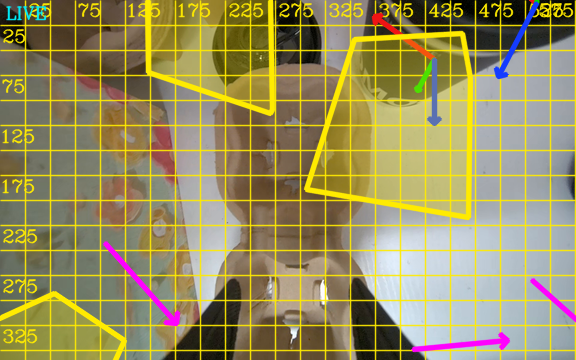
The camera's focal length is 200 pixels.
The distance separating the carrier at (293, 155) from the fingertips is 10.1 centimeters.
